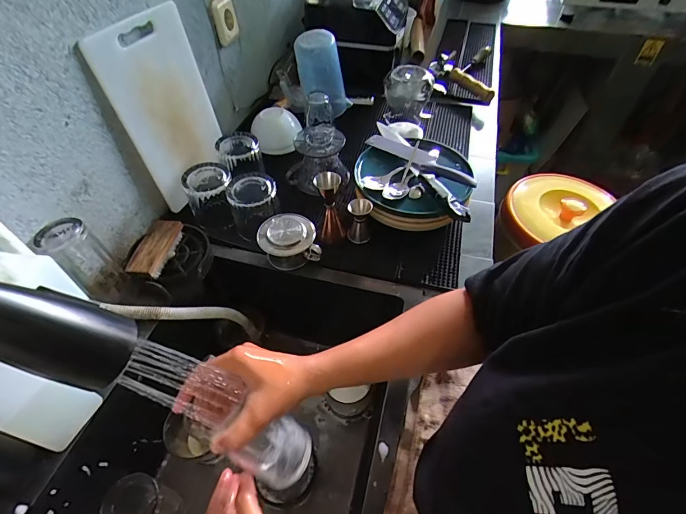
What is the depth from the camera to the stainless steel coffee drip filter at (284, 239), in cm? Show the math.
Edge pixels: (258, 246), (319, 246)
Physical span across the view ≈ 10.3 cm
Span in pixels = 319 − 258 = 61 px
Focal length ≈ 370 px
Distance = focal length × physical span ÷ span in pixels = 370 × 10.3 ÷ 61 = 62.5 cm
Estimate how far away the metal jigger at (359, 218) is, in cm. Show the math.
Edge pixels: (360, 198), (357, 244)
Physical span across the view ≈ 8.0 cm
Span in pixels = √((360 − 357)² + (244 − 198)²) = 46 px
Distance = focal length × physical span ÷ span in pixels = 370 × 8.0 ÷ 46 = 64.3 cm
